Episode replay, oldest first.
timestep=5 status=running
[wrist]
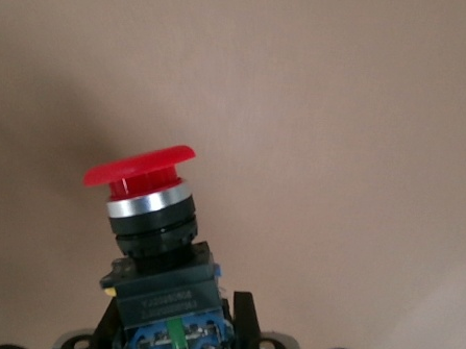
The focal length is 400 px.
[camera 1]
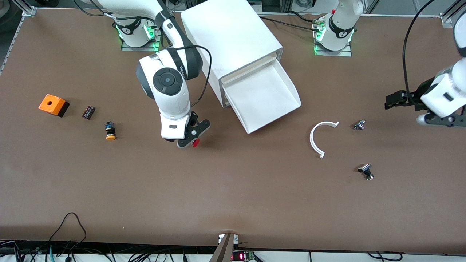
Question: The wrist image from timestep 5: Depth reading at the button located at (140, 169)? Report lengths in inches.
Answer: 5.0

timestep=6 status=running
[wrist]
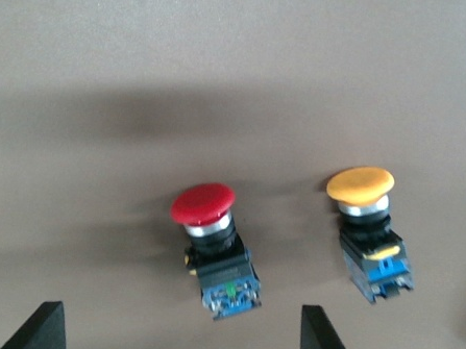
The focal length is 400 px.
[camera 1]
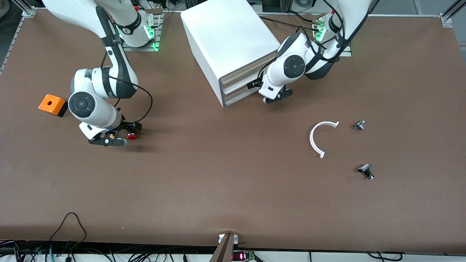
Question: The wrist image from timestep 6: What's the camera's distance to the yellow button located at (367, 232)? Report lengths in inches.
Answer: 9.8

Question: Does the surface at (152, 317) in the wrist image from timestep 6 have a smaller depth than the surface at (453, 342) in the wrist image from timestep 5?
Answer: Yep.

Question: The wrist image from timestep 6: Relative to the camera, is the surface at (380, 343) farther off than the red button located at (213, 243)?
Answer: Yep.

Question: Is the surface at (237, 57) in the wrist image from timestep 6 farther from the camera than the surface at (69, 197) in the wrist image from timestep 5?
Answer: Nope.

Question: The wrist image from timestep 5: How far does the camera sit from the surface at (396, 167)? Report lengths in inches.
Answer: 14.3

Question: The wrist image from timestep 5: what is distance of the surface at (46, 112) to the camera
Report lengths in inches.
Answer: 12.1

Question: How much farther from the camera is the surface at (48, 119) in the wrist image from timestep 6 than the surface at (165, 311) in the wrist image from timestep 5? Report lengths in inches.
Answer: 3.8

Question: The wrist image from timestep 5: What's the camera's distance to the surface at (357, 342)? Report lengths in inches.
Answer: 15.4

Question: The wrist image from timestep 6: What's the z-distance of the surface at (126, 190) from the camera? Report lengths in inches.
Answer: 9.6

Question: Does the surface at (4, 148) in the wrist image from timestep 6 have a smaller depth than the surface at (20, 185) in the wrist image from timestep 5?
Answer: Yep.

